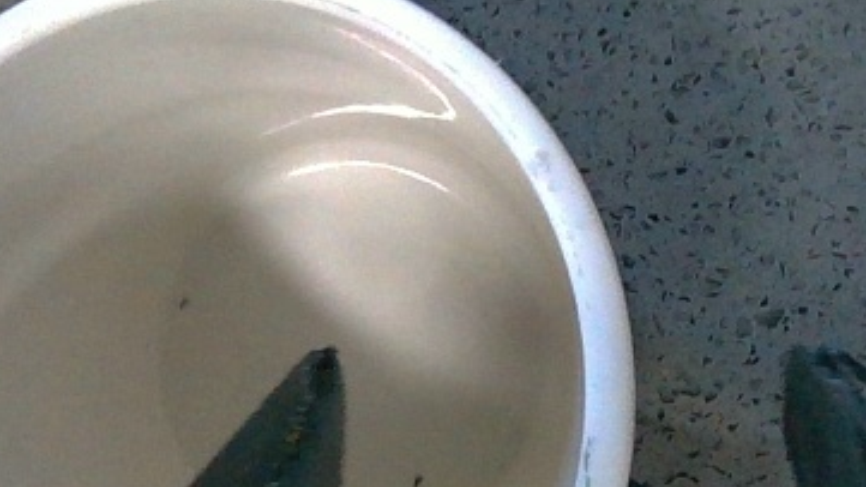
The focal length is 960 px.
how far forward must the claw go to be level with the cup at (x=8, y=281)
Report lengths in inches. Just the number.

1.3

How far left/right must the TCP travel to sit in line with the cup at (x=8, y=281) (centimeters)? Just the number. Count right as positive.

-7.1

